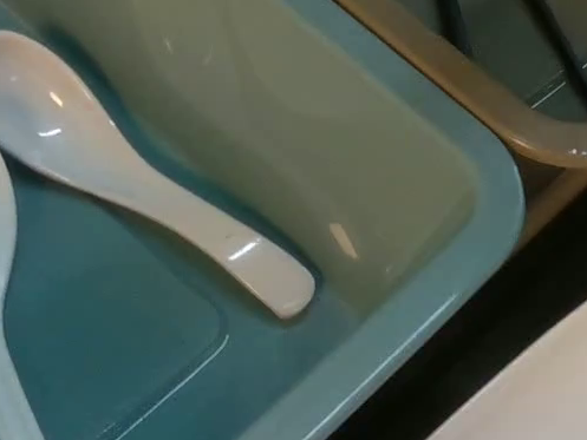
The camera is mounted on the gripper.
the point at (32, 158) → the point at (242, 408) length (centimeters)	12
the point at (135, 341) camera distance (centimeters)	36
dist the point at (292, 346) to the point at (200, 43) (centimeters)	11
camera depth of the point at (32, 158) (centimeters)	38
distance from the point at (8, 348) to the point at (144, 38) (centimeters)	12
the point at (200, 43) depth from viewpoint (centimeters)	37
